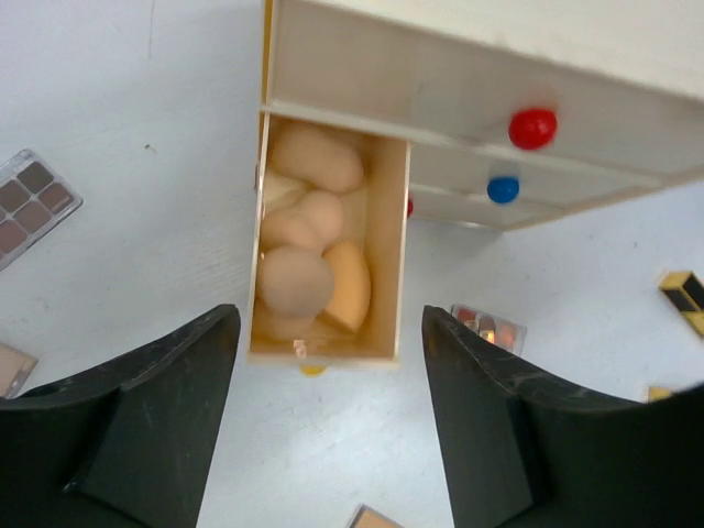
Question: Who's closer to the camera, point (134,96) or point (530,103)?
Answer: point (530,103)

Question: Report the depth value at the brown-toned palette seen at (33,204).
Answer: approx. 31.3 centimetres

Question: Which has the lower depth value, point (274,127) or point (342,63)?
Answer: point (342,63)

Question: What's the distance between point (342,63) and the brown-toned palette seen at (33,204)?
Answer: approx. 27.7 centimetres

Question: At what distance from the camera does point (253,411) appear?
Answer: approx. 34.0 centimetres

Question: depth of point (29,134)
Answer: approx. 32.0 centimetres

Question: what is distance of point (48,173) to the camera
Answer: approx. 31.6 centimetres

